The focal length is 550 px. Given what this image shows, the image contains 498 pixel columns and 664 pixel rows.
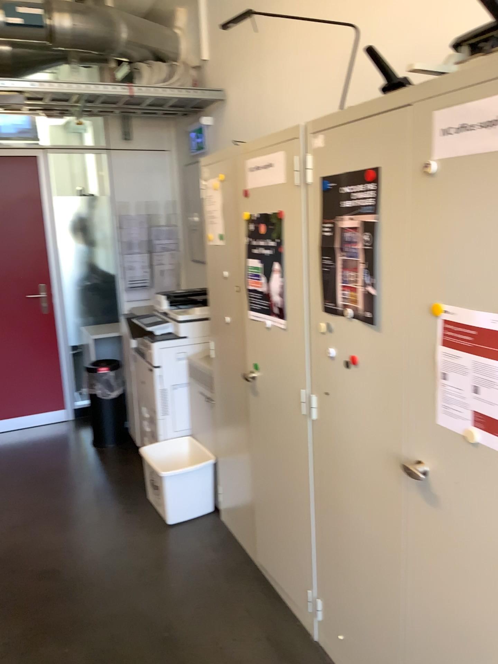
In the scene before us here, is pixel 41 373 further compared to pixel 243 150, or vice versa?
pixel 41 373

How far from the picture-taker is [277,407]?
2.21 metres

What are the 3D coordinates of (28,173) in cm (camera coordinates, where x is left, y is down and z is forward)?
(166, -114, 418)

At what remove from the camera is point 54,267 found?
4.37 meters

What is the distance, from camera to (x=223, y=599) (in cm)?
236

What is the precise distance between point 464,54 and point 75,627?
2.40 metres

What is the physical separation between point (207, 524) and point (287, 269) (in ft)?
5.38

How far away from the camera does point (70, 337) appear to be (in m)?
4.53

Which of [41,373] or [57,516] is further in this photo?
[41,373]

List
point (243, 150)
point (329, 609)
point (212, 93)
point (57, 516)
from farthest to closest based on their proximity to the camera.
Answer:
1. point (212, 93)
2. point (57, 516)
3. point (243, 150)
4. point (329, 609)

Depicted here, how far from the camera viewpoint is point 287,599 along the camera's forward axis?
231cm

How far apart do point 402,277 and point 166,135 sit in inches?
143

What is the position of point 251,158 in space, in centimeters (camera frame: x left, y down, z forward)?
(-1, -65, 217)

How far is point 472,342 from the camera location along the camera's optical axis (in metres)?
1.23

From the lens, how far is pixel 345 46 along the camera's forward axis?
2.40 meters

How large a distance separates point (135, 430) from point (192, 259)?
1.47 metres

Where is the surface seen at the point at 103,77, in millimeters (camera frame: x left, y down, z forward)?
(929, -1591, 3568)

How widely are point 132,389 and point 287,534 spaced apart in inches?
82.3

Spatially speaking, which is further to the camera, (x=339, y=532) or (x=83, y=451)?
(x=83, y=451)

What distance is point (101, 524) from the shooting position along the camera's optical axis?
118 inches

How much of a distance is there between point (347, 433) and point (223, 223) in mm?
1231

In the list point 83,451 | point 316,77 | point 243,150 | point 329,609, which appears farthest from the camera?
point 83,451

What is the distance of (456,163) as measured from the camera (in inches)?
47.8
